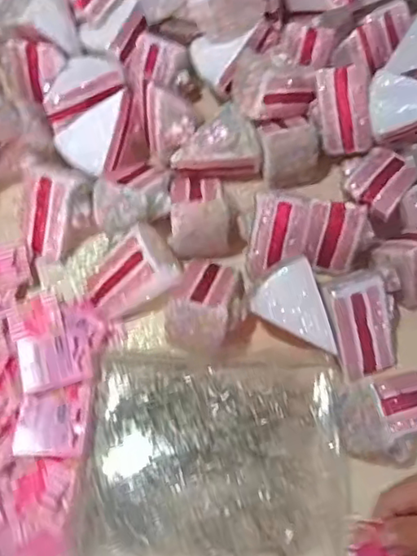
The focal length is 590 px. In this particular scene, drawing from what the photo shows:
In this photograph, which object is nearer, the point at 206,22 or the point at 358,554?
the point at 358,554

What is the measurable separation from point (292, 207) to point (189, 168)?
0.387 feet

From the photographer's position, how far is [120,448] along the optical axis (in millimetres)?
542

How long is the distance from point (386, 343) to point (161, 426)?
0.218 meters

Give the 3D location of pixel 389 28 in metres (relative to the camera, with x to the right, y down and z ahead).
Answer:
(0.206, -0.283, 0.638)

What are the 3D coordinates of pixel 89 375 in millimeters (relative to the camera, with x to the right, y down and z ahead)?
(-107, 86, 554)

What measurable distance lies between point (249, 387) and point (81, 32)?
1.376 ft

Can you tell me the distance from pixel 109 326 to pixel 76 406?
7.6 cm

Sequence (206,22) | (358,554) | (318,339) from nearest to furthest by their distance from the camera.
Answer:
(358,554)
(318,339)
(206,22)

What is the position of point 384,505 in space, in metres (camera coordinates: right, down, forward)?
(0.128, 0.163, 0.441)

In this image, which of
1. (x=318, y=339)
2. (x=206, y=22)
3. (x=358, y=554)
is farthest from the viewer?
(x=206, y=22)

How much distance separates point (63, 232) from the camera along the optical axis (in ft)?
1.937

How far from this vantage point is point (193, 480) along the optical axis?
0.533 metres

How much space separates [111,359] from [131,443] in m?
0.075

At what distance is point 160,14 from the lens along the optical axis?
610mm

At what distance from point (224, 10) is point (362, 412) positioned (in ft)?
1.339

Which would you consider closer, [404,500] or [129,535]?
[404,500]

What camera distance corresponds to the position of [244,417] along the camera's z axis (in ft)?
1.801

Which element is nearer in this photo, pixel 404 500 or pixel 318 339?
pixel 404 500

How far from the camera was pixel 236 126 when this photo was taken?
59.2cm

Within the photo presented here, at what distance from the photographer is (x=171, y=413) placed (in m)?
0.551

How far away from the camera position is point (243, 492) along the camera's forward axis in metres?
0.530

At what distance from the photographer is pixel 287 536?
20.53 inches
